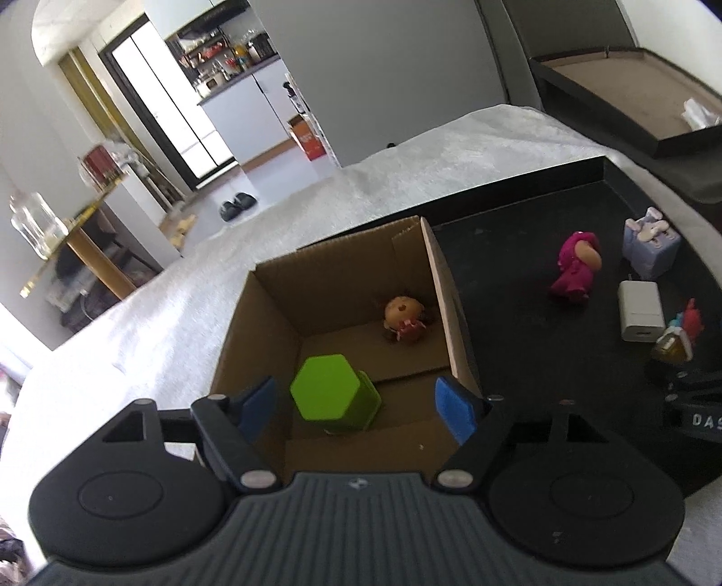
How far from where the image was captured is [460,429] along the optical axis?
0.341 ft

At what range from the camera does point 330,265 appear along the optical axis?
10.24 inches

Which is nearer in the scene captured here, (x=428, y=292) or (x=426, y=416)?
(x=426, y=416)

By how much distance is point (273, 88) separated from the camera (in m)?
2.008

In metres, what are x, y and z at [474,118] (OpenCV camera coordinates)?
(0.206, -0.317, 0.499)

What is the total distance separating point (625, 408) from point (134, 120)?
341.2cm

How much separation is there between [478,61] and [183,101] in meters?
2.411

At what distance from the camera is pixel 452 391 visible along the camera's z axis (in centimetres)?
11.4

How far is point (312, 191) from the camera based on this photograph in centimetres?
57.1

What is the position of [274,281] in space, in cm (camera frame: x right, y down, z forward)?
(-6.8, -1.6, 27.3)

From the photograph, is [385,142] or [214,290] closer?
[214,290]

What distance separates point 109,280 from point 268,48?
214.3cm

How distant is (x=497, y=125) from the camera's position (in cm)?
45.5

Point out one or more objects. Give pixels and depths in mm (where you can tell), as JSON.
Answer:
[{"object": "small brown doll", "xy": [403, 318], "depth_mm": 256}, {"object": "cardboard box", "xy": [266, 325], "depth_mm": 270}, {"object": "white cloth", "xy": [149, 315], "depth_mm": 553}, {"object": "glass jar", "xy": [33, 222]}, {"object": "green hexagonal block", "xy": [331, 395], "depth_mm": 209}]

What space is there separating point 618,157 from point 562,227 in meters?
0.160

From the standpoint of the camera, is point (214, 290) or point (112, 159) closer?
point (214, 290)

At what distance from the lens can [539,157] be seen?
1.194 feet

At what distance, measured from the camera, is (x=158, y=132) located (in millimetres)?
2348
